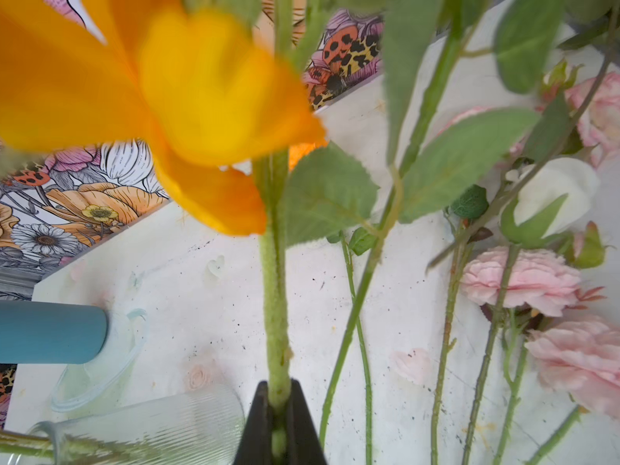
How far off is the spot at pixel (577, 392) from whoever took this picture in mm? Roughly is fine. 199 millimetres
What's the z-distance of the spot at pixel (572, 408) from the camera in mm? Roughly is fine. 230 millimetres
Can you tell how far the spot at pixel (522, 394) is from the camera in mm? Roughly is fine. 242 millimetres
